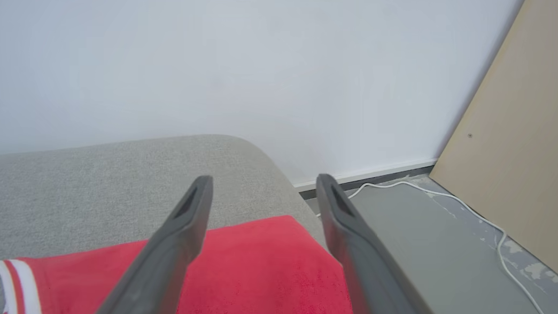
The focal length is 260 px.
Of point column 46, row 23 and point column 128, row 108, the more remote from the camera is point column 128, row 108.
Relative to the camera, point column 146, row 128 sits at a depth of 0.491 m.
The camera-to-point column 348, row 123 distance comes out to 0.714 m.
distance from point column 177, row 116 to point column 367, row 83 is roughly 0.459 m
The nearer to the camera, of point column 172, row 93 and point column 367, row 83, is point column 172, row 93.
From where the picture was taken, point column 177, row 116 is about 0.505 m away.
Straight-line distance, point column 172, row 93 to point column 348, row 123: 0.453 m.
